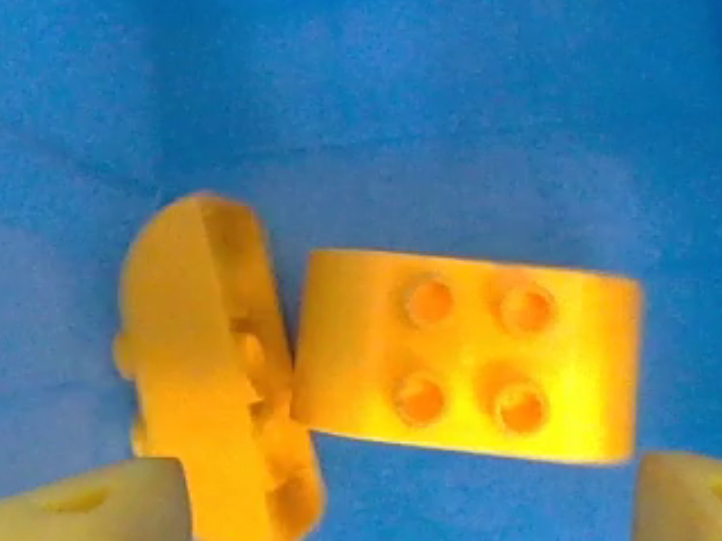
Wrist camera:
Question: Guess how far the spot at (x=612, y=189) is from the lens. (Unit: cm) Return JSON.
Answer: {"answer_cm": 18.9}

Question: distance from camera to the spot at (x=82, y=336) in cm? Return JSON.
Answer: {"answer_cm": 14.8}

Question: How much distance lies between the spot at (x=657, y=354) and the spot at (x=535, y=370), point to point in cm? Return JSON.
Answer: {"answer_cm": 5.0}

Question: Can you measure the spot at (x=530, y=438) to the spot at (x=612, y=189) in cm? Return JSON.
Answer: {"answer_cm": 6.6}

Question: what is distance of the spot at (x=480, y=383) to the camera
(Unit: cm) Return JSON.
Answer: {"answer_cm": 14.9}

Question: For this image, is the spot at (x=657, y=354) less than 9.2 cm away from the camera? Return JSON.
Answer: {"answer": false}

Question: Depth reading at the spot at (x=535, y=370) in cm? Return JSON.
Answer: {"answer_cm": 14.9}

